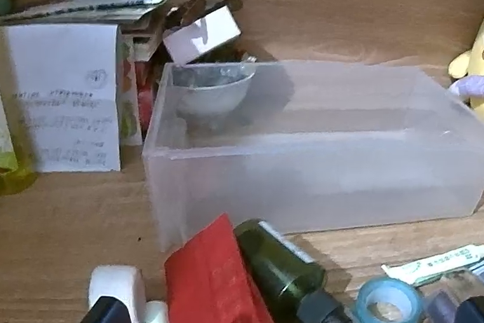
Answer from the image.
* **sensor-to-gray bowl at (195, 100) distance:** 14.1 inches
